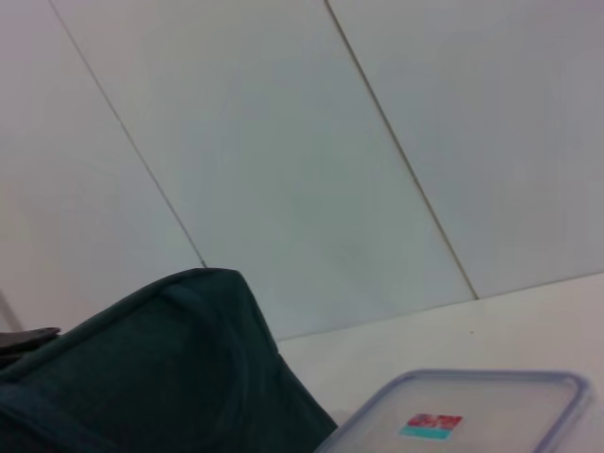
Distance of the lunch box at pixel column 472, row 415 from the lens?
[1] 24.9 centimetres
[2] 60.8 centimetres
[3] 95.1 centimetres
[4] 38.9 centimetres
[4] 38.9 centimetres
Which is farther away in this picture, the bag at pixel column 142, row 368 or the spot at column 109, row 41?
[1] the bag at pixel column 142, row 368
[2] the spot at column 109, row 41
[2] the spot at column 109, row 41
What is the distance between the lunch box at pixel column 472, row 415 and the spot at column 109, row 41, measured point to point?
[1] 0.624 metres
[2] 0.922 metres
[1] 0.624 metres
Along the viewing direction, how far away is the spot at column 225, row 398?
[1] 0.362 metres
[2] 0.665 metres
[1] 0.362 metres
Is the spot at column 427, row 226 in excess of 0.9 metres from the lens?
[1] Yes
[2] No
[2] No
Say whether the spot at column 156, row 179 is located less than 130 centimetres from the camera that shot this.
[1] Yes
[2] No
[1] Yes
